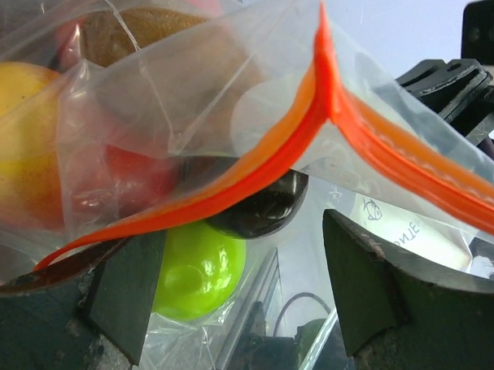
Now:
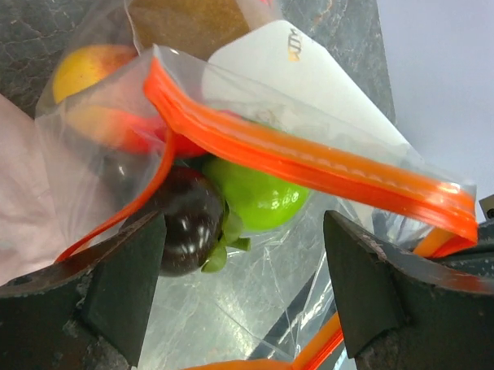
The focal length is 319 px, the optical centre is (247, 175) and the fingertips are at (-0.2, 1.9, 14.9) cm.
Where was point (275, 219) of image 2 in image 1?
[217, 297]
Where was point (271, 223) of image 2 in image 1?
[213, 302]
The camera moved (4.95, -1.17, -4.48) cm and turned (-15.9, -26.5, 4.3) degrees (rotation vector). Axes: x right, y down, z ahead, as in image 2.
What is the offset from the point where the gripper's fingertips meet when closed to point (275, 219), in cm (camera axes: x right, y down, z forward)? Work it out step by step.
In image 1: (217, 297)
Lens distortion: small
With the camera's turn undone = (217, 297) rotated by (15.9, 26.5, -4.3) degrees = (374, 203)
Disparity in x = 374 − 275 = 99 px
Pixels from centre = 374 − 247 = 127 px
Depth = (focal length × move right − pixels from centre × move ahead) ÷ disparity = (319 × 4.95 − 127 × (-4.48)) ÷ 99 = (1579.05 − (-568.96)) ÷ 99 = 2148.01 ÷ 99 = 21.7 cm
Right of the camera = (x − centre x) × depth ÷ focal length = (275 − 247) × 21.7 ÷ 319 = 1.9 cm
Down from the camera = (y − centre y) × depth ÷ focal length = (219 − 175) × 21.7 ÷ 319 = 3.0 cm
From the fingertips = (right, down, depth) − fingertips = (1.9, 3.0, 21.7) − (-0.2, 1.9, 14.9) = (2.1, 1.1, 6.8) cm
Would the fingertips close on that exact spot? no
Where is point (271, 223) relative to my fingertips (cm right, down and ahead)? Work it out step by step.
In image 1: (213, 302)
Lens distortion: small
With the camera's turn undone = (213, 302) rotated by (15.9, 26.5, -4.3) degrees = (370, 207)
Disparity in x = 370 − 271 = 99 px
Pixels from centre = 370 − 247 = 123 px
Depth = (focal length × move right − pixels from centre × move ahead) ÷ disparity = (319 × 4.95 − 123 × (-4.48)) ÷ 99 = (1579.05 − (-551.04)) ÷ 99 = 2130.09 ÷ 99 = 21.5 cm
Right of the camera = (x − centre x) × depth ÷ focal length = (271 − 247) × 21.5 ÷ 319 = 1.6 cm
Down from the camera = (y − centre y) × depth ÷ focal length = (223 − 175) × 21.5 ÷ 319 = 3.2 cm
From the fingertips = (right, down, depth) − fingertips = (1.6, 3.2, 21.5) − (-0.2, 1.9, 14.9) = (1.8, 1.3, 6.6) cm
Would the fingertips close on that exact spot? no
